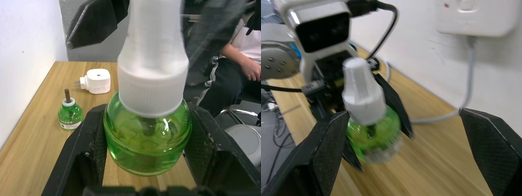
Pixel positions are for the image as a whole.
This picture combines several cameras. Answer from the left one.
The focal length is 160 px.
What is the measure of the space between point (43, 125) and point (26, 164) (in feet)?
0.261

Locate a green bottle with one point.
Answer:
[147, 136]

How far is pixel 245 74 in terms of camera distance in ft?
3.038

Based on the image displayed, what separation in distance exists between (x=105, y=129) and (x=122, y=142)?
10 millimetres

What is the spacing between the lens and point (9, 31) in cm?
33.1

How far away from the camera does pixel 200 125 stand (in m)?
0.069

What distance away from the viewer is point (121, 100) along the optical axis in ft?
0.214

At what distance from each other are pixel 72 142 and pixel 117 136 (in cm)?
1.8

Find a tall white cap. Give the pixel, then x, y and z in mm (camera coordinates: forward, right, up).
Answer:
[153, 57], at (54, 8, 13)

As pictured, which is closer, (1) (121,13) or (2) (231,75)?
(1) (121,13)

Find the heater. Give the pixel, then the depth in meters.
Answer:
[96,80], 0.368 meters

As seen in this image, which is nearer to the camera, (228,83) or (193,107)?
(193,107)

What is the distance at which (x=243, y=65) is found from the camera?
917 mm

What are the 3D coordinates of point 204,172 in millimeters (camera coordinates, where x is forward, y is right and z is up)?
(66, 31, -32)

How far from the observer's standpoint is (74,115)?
28.5 centimetres

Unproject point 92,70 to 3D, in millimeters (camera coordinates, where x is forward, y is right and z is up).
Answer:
(392, -89, 62)

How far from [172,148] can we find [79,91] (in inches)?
14.47

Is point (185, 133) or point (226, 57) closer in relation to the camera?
point (185, 133)

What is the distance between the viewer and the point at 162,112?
0.200 ft

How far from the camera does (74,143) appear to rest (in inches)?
2.46
